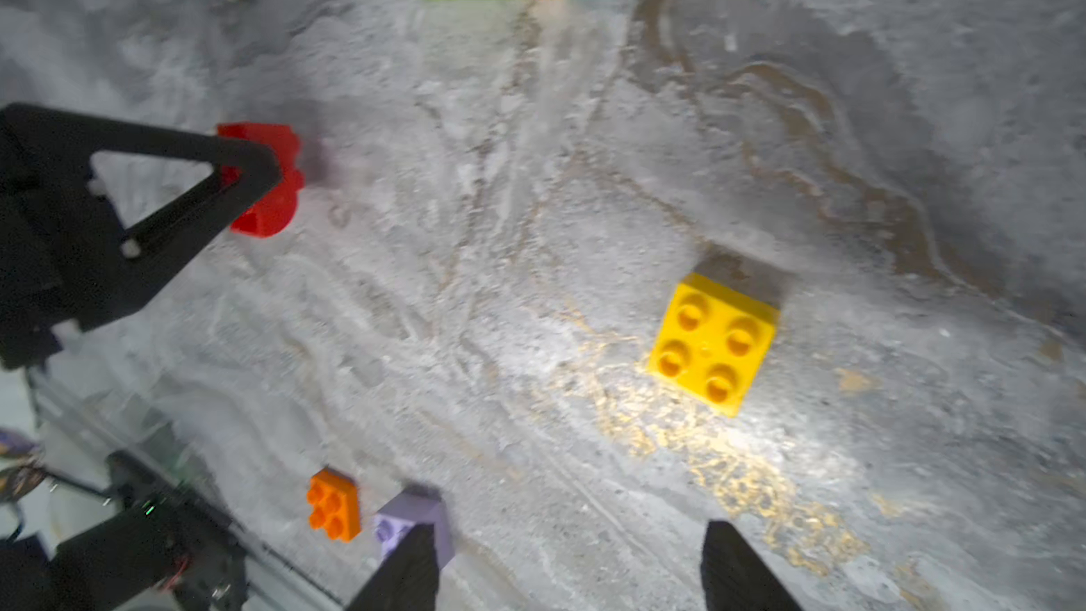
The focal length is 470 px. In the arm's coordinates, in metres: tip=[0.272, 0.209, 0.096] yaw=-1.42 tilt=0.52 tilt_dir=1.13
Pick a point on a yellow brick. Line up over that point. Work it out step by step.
Yellow brick: pixel (717, 333)
Where the gripper would land: (680, 388)
Error right in the picture ≈ 0.015 m
Error up in the picture ≈ 0.027 m
Picture right, in the arm's axes = (cos(yaw), sin(yaw)) = (cos(-1.42), sin(-1.42)) = (0.150, -0.989)
Picture up, in the arm's axes = (-sin(yaw), cos(yaw)) = (0.989, 0.150)
Move = error right * picture right + error up * picture up = 0.015 * (0.150, -0.989) + 0.027 * (0.989, 0.150) = (0.029, -0.011) m
Goal = tip + move = (0.272, 0.209) + (0.029, -0.011) = (0.301, 0.198) m
Distance to move = sqrt(0.029^2 + (-0.011)^2) = 0.031 m
Lined up before the move (within 0.02 m)? 0.031 >= 0.02, so no
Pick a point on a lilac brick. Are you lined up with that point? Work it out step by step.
Lilac brick: pixel (411, 509)
Where the gripper would land: (680, 388)
Error right in the picture ≈ -0.134 m
Error up in the picture ≈ -0.085 m
Picture right, in the arm's axes = (cos(yaw), sin(yaw)) = (cos(-1.42), sin(-1.42)) = (0.150, -0.989)
Picture up, in the arm's axes = (-sin(yaw), cos(yaw)) = (0.989, 0.150)
Move = error right * picture right + error up * picture up = -0.134 * (0.150, -0.989) + (-0.085) * (0.989, 0.150) = (-0.104, 0.120) m
Goal = tip + move = (0.272, 0.209) + (-0.104, 0.120) = (0.168, 0.329) m
Distance to move = sqrt((-0.104)^2 + 0.120^2) = 0.159 m
Lined up (within 0.02 m)? 0.159 >= 0.02, so no
